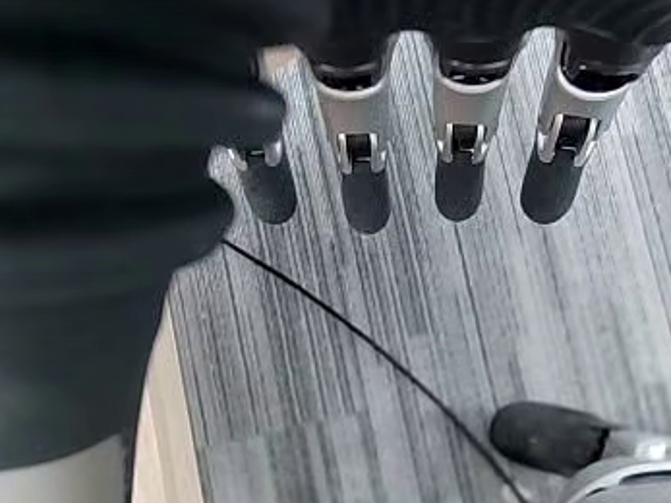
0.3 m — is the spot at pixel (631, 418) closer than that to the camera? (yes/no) No.
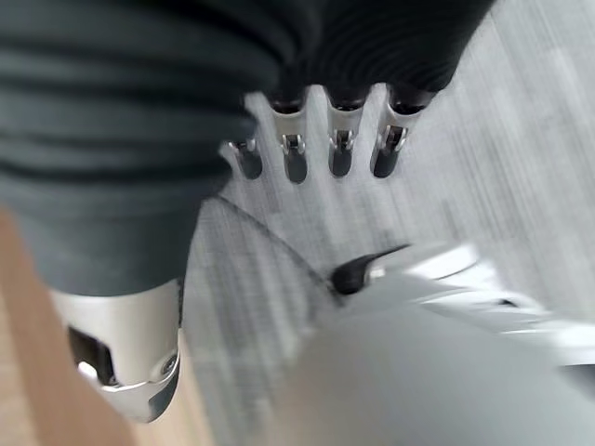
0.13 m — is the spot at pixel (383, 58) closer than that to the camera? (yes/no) Yes.
